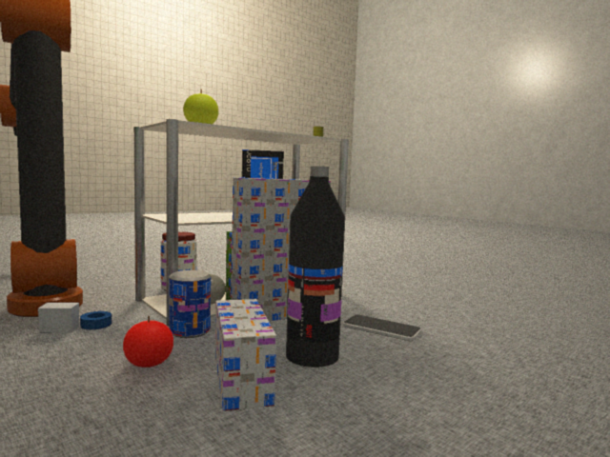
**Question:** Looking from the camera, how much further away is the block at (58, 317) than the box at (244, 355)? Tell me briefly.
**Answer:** Approximately 239mm.

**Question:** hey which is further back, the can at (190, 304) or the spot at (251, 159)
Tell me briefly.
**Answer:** Probably the spot at (251, 159).

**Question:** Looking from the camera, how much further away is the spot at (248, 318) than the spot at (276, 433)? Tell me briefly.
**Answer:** 108mm.

